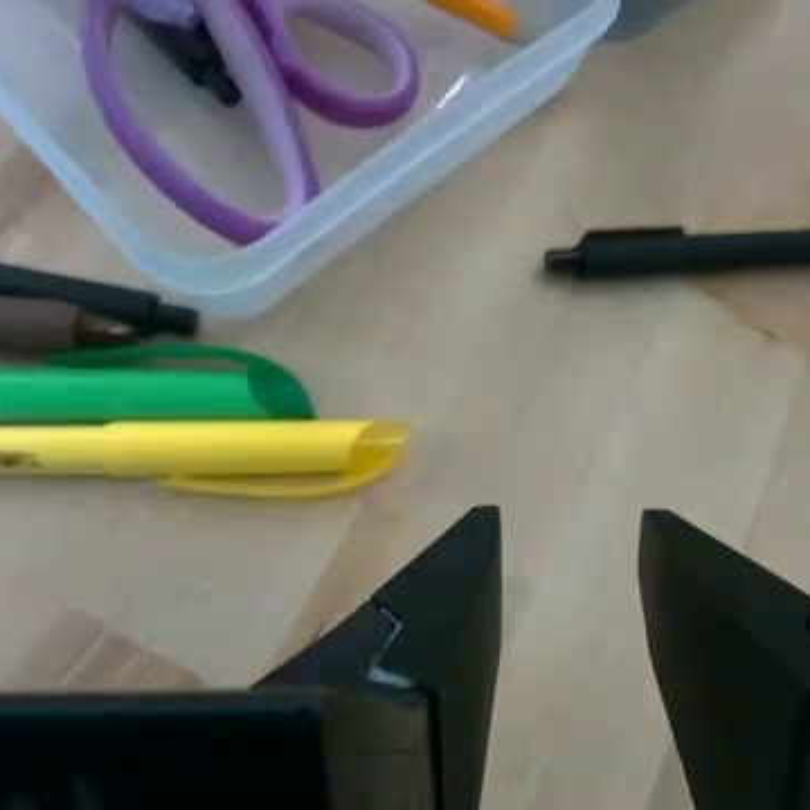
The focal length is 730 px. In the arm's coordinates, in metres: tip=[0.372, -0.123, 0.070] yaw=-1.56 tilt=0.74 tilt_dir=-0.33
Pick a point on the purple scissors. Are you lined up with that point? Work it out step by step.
Purple scissors: pixel (241, 91)
Where the gripper would land if lowered vertically: (466, 586)
Error right in the image ≈ -0.062 m
Error up in the image ≈ 0.112 m
Image right, in the arm's axes = (cos(yaw), sin(yaw)) = (cos(-1.56), sin(-1.56)) = (0.011, -1.000)
Image up, in the arm's axes = (-sin(yaw), cos(yaw)) = (1.000, 0.011)
Move = error right · image right + error up · image up = -0.062 · (0.011, -1.000) + 0.112 · (1.000, 0.011) = (0.111, 0.063) m
Goal = tip + move = (0.372, -0.123) + (0.111, 0.063) = (0.483, -0.060) m
Length of the move = √(0.111² + 0.063²) = 0.128 m
Lined up (within 0.02 m)? 0.128 ≥ 0.02, so no
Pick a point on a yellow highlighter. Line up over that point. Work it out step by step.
Yellow highlighter: pixel (97, 453)
Where the gripper would land if lowered vertically: (466, 586)
Error right in the image ≈ -0.080 m
Error up in the image ≈ 0.023 m
Image right, in the arm's axes = (cos(yaw), sin(yaw)) = (cos(-1.56), sin(-1.56)) = (0.011, -1.000)
Image up, in the arm's axes = (-sin(yaw), cos(yaw)) = (1.000, 0.011)
Move = error right · image right + error up · image up = -0.080 · (0.011, -1.000) + 0.023 · (1.000, 0.011) = (0.022, 0.080) m
Goal = tip + move = (0.372, -0.123) + (0.022, 0.080) = (0.394, -0.043) m
Length of the move = √(0.022² + 0.080²) = 0.083 m
Lined up before the move (within 0.02 m)? 0.083 ≥ 0.02, so no
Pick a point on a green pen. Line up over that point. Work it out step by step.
Green pen: pixel (39, 394)
Where the gripper would land if lowered vertically: (466, 586)
Error right in the image ≈ -0.093 m
Error up in the image ≈ 0.034 m
Image right, in the arm's axes = (cos(yaw), sin(yaw)) = (cos(-1.56), sin(-1.56)) = (0.011, -1.000)
Image up, in the arm's axes = (-sin(yaw), cos(yaw)) = (1.000, 0.011)
Move = error right · image right + error up · image up = -0.093 · (0.011, -1.000) + 0.034 · (1.000, 0.011) = (0.033, 0.093) m
Goal = tip + move = (0.372, -0.123) + (0.033, 0.093) = (0.405, -0.030) m
Length of the move = √(0.033² + 0.093²) = 0.099 m
Lined up before the move (within 0.02 m)? 0.099 ≥ 0.02, so no
